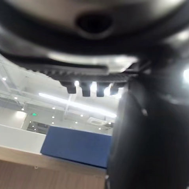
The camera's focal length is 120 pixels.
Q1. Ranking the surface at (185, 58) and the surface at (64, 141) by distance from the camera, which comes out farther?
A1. surface at (64, 141)

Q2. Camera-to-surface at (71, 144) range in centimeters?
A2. 15.1

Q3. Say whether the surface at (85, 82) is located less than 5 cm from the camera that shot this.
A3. nope

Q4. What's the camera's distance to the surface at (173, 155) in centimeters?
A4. 4.4

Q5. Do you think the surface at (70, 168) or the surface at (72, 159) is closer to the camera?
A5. surface at (72, 159)

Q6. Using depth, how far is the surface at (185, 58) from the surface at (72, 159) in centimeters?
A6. 14.8

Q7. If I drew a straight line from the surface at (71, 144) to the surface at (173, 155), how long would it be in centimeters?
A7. 13.1

